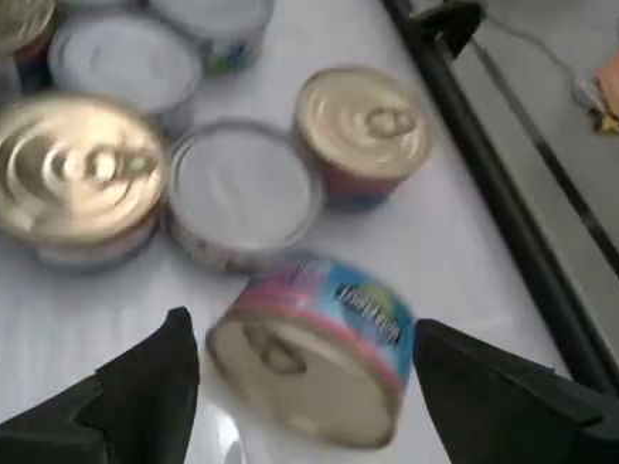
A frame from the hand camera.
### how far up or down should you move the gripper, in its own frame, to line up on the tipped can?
3.1 cm down.

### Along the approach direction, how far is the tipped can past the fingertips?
Approximately 4.6 cm.

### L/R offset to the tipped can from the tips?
0.6 cm right.

